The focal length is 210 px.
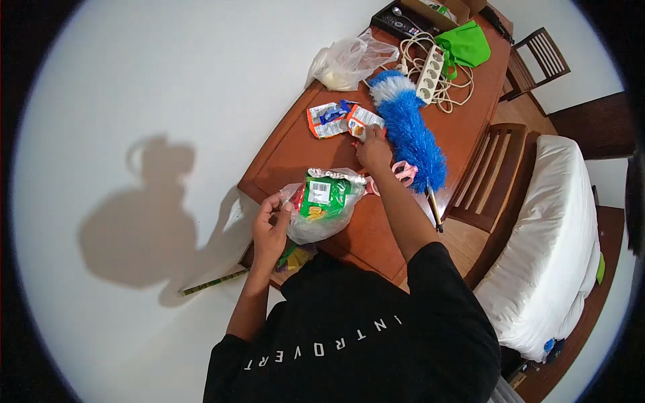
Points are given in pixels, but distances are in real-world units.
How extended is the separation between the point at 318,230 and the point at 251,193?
0.264 meters

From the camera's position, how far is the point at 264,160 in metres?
0.577

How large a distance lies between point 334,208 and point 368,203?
18.2 centimetres

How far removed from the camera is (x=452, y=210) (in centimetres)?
57.2

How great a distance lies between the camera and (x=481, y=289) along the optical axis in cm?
110.5

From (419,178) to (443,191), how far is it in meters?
0.121

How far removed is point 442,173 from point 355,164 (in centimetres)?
26.3

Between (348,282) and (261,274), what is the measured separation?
300mm

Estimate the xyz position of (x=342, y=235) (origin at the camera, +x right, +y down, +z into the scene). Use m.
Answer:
(0.046, 0.095, 0.596)

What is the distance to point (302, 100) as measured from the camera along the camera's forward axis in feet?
1.884

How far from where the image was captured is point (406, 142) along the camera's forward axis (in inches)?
20.78

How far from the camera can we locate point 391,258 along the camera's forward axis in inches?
23.20

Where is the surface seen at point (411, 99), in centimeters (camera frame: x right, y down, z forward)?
(24.1, -29.5, 50.2)

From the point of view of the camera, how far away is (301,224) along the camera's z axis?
417 mm

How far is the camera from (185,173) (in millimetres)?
334

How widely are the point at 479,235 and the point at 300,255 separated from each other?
1.394 meters

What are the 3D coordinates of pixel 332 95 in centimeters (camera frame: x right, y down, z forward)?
(1.5, -32.6, 56.6)

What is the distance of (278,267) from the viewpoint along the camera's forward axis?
129.9 centimetres
